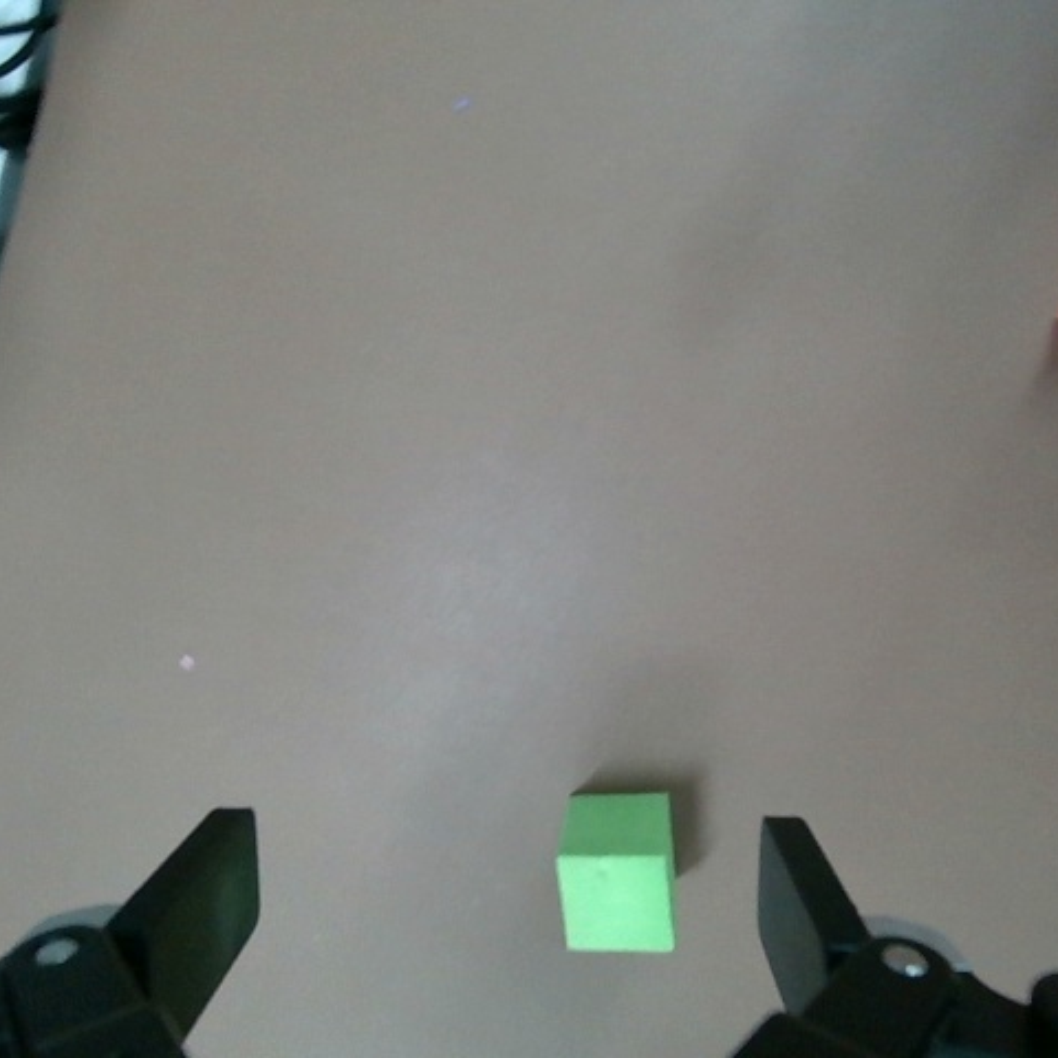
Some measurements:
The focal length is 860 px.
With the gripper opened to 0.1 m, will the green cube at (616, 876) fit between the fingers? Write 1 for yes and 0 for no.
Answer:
1
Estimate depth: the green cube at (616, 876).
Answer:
Roughly 45.3 cm.
